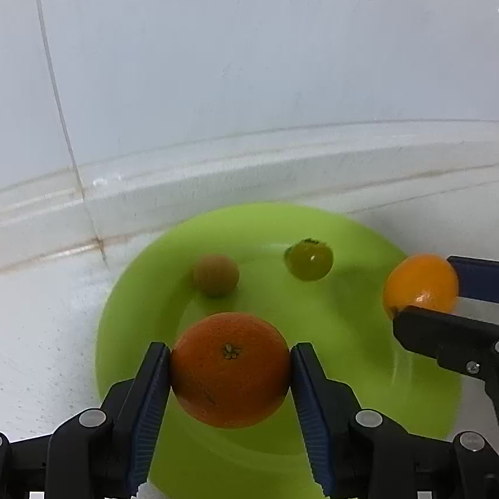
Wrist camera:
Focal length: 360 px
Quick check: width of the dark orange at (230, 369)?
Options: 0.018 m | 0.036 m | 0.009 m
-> 0.036 m
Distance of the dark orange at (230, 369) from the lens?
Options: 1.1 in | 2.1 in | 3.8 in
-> 3.8 in
